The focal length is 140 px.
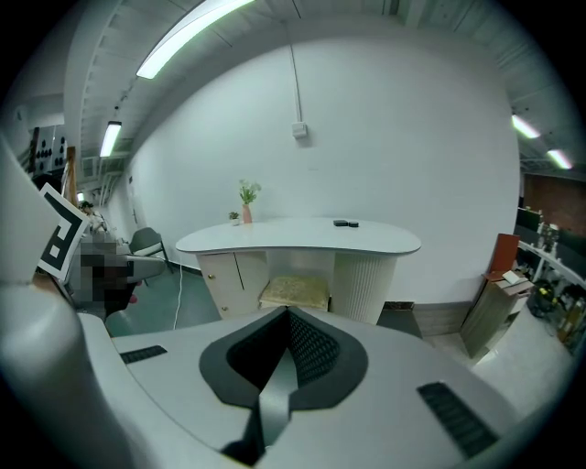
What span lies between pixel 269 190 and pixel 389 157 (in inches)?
34.45

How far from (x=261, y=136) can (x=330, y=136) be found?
514 millimetres

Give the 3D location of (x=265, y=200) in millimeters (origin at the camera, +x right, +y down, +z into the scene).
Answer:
(-195, -303, 1067)

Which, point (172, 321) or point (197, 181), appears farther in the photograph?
point (197, 181)

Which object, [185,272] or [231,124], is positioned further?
[185,272]

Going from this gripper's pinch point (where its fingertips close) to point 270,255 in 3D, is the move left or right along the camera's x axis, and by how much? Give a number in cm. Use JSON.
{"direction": "left", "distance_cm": 16.1}

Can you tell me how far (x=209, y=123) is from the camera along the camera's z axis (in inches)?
38.75

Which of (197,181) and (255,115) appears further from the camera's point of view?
(197,181)

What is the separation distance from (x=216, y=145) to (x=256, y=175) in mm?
542

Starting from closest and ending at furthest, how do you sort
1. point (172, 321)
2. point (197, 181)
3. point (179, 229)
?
point (172, 321) < point (197, 181) < point (179, 229)

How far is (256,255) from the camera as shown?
0.785 m

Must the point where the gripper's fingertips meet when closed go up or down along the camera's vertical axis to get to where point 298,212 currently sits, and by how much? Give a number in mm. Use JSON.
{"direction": "up", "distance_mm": 242}

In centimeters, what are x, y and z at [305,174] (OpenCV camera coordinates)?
(10.4, -44.7, 91.5)

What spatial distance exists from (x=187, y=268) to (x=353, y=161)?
7.538 ft

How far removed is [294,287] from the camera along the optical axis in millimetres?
744

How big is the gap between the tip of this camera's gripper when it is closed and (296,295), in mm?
629

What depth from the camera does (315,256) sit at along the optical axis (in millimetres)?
1029

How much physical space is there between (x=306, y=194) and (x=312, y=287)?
2.045 ft

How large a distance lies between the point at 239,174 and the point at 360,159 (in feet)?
3.049

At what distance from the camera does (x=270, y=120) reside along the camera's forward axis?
2.786 feet

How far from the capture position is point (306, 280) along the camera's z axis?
789 millimetres

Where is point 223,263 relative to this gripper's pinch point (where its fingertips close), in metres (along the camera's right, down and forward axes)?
(-0.344, 0.079, 0.576)

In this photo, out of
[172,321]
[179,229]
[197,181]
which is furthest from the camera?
[179,229]

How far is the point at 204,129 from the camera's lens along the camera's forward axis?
101.9 cm

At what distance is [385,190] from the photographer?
0.777m

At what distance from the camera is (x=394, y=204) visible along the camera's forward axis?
2.568 feet

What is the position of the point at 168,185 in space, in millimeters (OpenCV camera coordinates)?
(-1623, -702, 1414)
